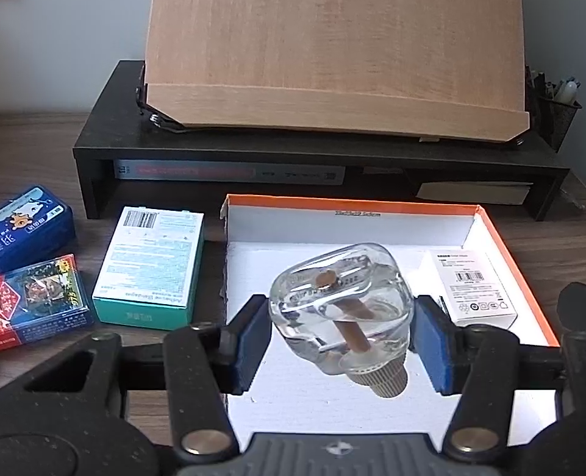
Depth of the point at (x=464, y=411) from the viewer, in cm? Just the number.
6.9
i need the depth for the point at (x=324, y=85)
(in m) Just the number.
0.388
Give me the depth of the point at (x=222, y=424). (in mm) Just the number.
70
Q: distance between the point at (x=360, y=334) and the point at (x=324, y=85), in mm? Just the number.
301
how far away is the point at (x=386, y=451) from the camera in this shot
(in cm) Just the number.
6.0
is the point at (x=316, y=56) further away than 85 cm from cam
no
